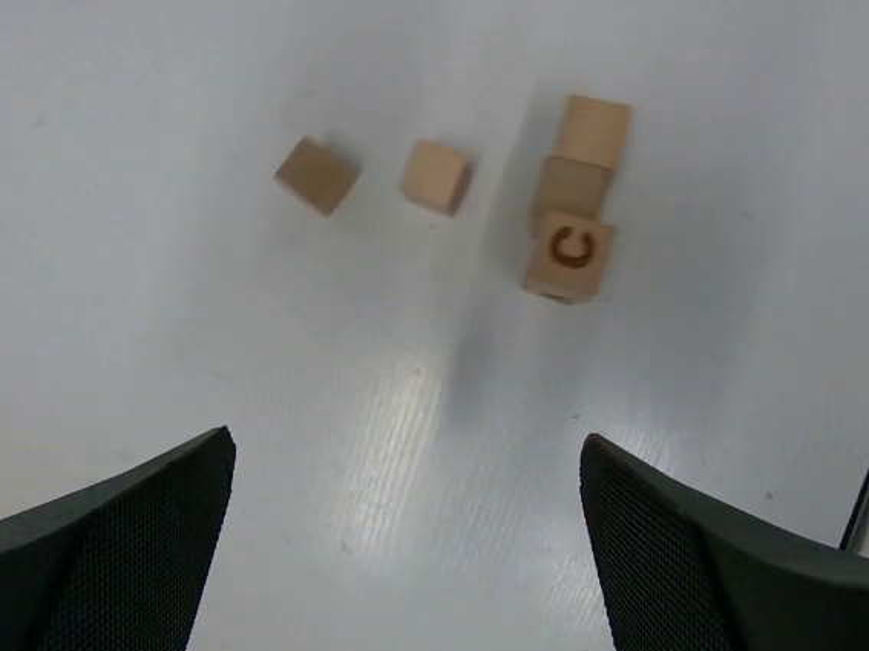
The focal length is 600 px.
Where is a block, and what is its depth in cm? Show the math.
Position in the image: (314, 172)
Edge pixels: (289, 154), (345, 195)
Span in pixels = √((345 − 289)² + (195 − 154)²) = 69 px
True span ≈ 3.9 cm
Depth = focal length × true span / span in pixels = 600 × 3.9 / 69 = 33.9 cm
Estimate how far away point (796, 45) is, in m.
0.33
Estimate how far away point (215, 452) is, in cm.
13.7
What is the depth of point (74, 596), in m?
0.08
